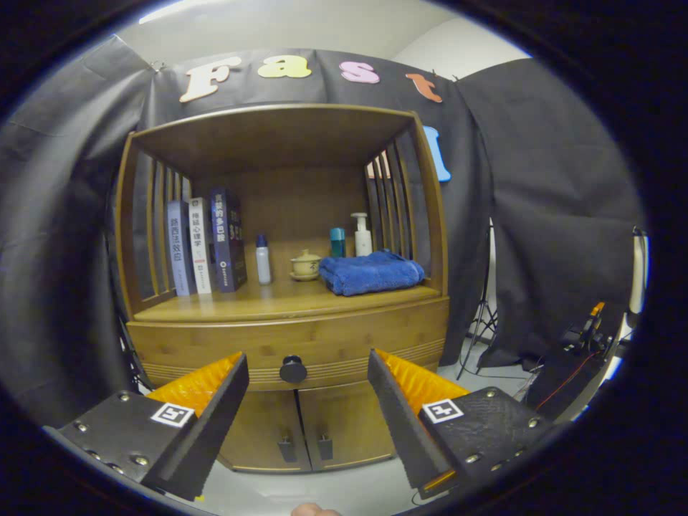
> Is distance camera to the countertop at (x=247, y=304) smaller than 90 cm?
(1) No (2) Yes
2
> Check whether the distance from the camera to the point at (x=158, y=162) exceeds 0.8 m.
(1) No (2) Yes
1
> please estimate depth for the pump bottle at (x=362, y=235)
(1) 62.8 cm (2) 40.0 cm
1
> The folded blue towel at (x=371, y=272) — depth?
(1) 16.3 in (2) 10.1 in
1
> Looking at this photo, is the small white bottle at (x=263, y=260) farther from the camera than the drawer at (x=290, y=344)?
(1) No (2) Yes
2
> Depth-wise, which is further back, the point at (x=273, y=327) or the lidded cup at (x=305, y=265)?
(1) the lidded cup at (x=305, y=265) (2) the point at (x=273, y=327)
1
